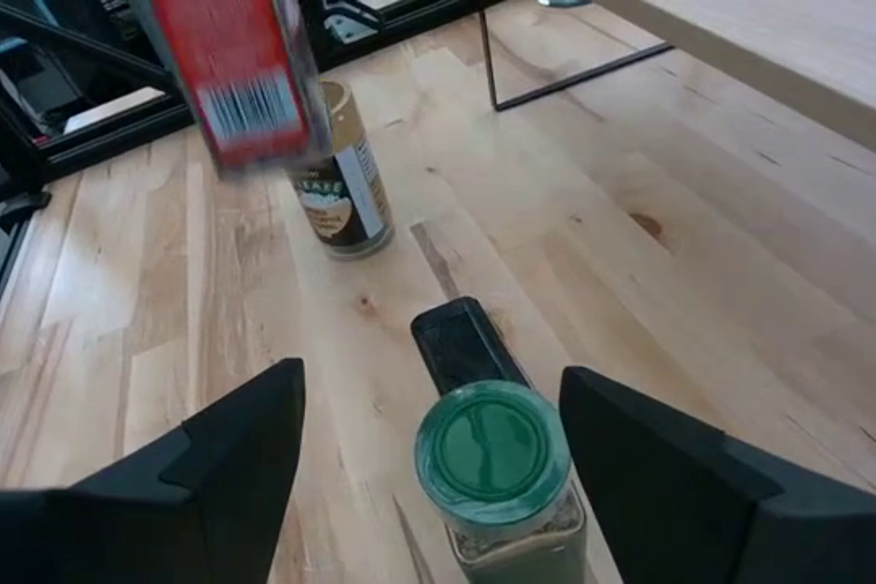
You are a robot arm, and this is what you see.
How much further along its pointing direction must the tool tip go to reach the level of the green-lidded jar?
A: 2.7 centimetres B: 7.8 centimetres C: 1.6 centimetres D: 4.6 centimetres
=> A
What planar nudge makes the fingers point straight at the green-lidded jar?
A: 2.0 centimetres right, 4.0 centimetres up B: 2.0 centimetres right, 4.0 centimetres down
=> B
